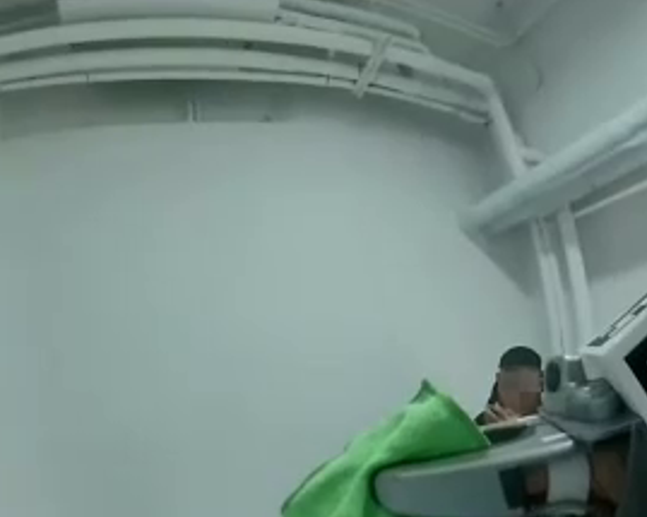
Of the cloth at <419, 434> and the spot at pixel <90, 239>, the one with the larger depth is the spot at pixel <90, 239>.
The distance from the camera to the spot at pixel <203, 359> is 1.47 m.
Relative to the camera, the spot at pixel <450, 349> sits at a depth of 1.99 m.
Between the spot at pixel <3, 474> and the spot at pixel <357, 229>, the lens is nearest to the spot at pixel <3, 474>.
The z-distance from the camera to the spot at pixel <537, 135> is 2.15 m.
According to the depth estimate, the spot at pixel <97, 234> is 1.50 m from the camera.
